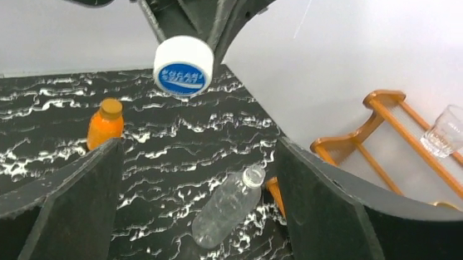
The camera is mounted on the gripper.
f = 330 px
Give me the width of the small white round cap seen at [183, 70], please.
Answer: To grasp the small white round cap seen at [183, 70], the gripper must open about 3.0 centimetres.
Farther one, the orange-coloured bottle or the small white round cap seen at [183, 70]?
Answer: In this photo, of the orange-coloured bottle and the small white round cap seen at [183, 70], the more distant one is the orange-coloured bottle.
